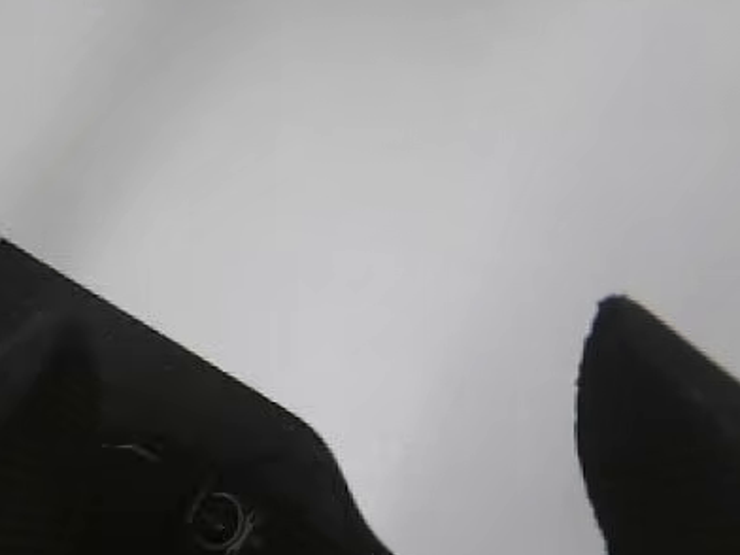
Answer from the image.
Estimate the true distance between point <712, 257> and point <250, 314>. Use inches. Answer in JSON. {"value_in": 7.4}
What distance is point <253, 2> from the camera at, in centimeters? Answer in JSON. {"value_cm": 43.6}
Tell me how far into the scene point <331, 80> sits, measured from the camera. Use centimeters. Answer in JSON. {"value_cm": 41.7}
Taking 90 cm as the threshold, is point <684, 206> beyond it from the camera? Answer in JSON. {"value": false}
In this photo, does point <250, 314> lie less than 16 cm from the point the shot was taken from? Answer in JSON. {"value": false}
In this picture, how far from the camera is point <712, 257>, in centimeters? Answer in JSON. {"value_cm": 36.5}
